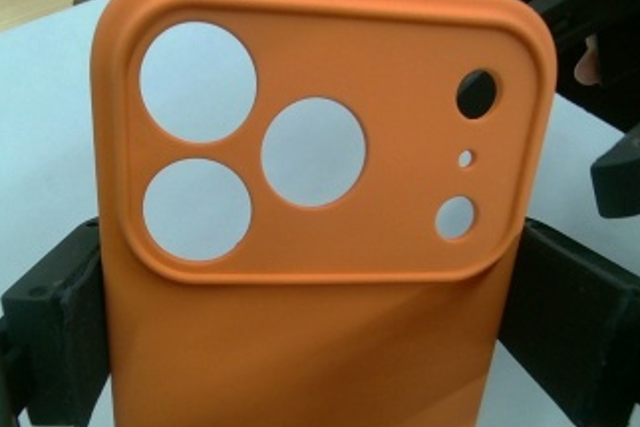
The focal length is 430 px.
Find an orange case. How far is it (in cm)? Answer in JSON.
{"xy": [303, 346], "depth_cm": 8.2}
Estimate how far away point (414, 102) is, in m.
0.069
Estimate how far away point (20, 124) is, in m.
0.272
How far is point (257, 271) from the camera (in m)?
0.076
